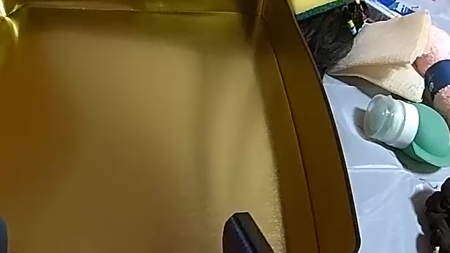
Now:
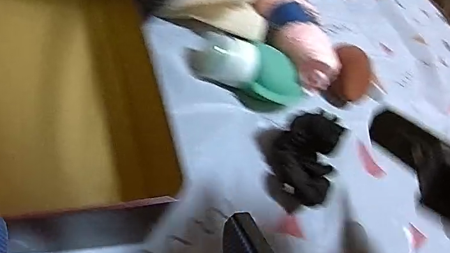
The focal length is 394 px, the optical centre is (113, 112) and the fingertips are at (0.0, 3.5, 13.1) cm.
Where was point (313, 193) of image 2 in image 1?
out of view
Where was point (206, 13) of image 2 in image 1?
[371, 71]
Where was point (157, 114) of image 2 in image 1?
[335, 175]
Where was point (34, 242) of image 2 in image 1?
out of view
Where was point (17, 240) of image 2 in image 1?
out of view
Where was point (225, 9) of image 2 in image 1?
[388, 68]
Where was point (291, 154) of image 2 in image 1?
[442, 217]
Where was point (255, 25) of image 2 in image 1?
[414, 85]
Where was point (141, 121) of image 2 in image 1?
[313, 181]
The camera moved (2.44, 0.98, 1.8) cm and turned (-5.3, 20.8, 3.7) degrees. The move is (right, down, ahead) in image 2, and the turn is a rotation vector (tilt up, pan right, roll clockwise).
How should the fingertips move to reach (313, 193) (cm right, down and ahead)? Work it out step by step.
Same point in image 1: out of view, so can't triangulate
Depth ≈ 22.8 cm
Right of the camera ≈ 12.9 cm
Down from the camera ≈ 5.3 cm
From the fingertips = (right, down, depth) - fingertips = (12.9, 5.3, 22.8) - (0.0, 3.5, 13.1) = (12.9, 1.8, 9.7) cm
Would the fingertips close on that exact spot? no
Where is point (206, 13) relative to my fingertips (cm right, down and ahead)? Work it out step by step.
Same point in image 1: (371, 71)
Lens distortion: too large to triangulate
Depth ≈ 31.6 cm
Right of the camera ≈ 7.8 cm
Down from the camera ≈ -8.3 cm
From the fingertips = (right, down, depth) - fingertips = (7.8, -8.3, 31.6) - (0.0, 3.5, 13.1) = (7.8, -11.8, 18.5) cm
Would the fingertips close on that exact spot? no
